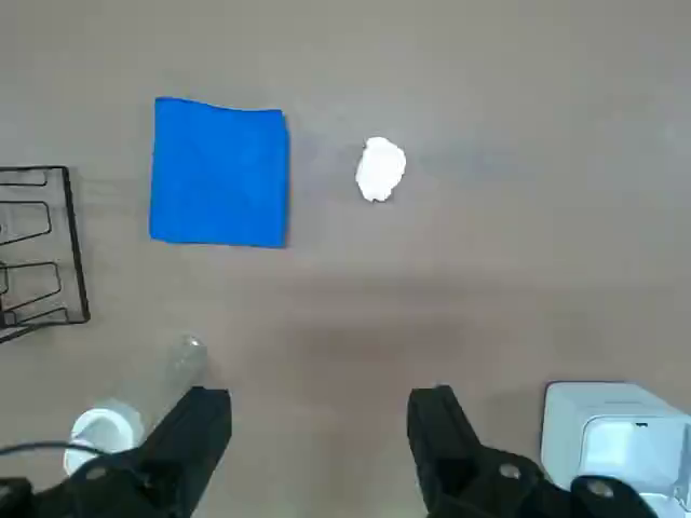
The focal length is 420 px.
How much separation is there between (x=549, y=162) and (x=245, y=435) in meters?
0.604

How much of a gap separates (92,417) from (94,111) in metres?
0.411

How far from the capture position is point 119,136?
0.579 metres

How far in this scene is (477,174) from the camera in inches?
22.98

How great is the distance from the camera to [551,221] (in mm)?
593

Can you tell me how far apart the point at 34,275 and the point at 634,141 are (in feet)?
2.892

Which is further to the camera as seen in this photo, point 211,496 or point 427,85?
point 211,496

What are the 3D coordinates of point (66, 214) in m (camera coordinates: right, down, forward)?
(-0.406, -0.071, 0.596)

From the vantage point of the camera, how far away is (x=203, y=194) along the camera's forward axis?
0.560 metres

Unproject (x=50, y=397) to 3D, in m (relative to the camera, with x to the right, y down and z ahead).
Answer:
(-0.461, 0.207, 0.638)

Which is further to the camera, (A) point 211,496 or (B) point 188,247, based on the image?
(A) point 211,496

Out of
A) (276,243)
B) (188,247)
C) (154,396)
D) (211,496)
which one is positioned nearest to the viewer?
(154,396)

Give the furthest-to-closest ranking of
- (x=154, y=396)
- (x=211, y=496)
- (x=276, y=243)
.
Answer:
(x=211, y=496), (x=276, y=243), (x=154, y=396)

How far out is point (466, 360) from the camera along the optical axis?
62.4 centimetres

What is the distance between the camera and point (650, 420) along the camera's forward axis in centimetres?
51.5

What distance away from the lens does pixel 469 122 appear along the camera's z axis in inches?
22.59

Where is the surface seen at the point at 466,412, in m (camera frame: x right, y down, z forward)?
(0.180, 0.228, 0.635)

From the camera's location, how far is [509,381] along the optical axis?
62.8 cm

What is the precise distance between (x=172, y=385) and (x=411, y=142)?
0.450m

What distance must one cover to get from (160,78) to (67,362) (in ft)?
1.452

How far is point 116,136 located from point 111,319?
26.7 centimetres

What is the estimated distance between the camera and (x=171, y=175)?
1.825 ft
